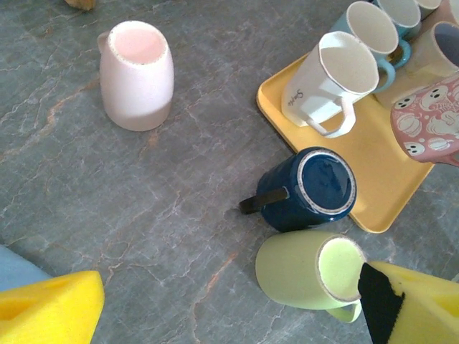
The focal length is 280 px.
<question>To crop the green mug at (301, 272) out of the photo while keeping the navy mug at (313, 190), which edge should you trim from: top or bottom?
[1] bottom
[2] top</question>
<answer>[1] bottom</answer>
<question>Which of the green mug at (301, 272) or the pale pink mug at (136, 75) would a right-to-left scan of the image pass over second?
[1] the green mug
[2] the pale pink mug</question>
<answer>[2] the pale pink mug</answer>
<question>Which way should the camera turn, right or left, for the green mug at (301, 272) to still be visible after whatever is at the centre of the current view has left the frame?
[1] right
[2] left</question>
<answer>[1] right</answer>
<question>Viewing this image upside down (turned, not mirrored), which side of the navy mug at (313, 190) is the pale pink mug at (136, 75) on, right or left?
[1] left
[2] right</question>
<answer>[2] right</answer>
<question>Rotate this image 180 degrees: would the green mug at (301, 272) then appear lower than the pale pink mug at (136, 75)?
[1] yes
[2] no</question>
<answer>[2] no</answer>
